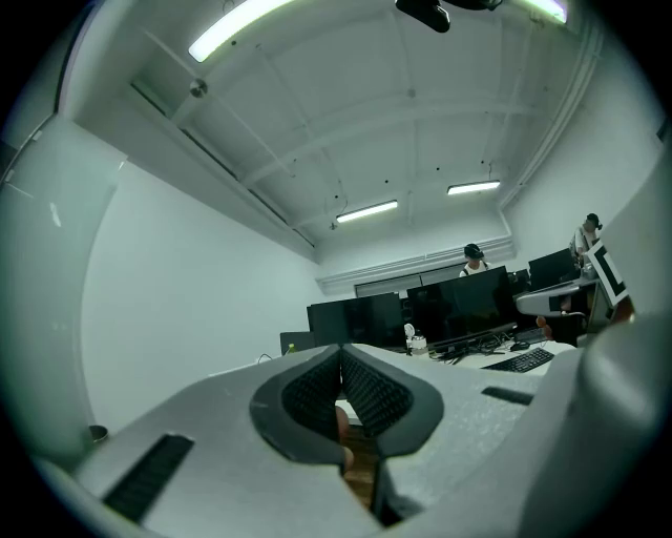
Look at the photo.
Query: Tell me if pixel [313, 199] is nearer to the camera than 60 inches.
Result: No
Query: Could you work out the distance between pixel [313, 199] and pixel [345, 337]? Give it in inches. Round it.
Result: 120 inches
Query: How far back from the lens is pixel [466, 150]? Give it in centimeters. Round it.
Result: 210 centimeters
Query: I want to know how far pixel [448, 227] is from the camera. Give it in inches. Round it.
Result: 141 inches
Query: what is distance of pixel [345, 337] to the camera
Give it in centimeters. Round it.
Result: 97 centimeters
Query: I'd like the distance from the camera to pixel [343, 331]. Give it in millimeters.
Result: 982 millimeters
